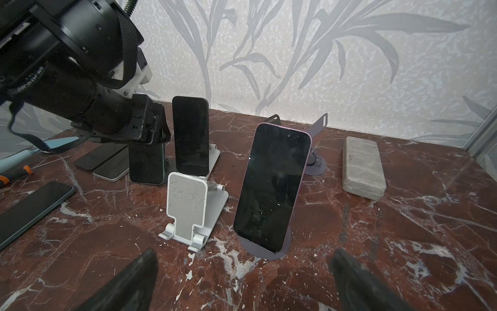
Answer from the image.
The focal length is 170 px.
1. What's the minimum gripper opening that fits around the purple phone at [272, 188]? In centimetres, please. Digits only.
6.9
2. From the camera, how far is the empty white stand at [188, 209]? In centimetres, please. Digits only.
25.3
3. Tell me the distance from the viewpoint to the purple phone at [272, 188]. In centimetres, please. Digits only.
21.9
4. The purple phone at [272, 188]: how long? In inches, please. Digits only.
5.6
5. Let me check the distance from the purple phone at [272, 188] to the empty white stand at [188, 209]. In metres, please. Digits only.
0.125
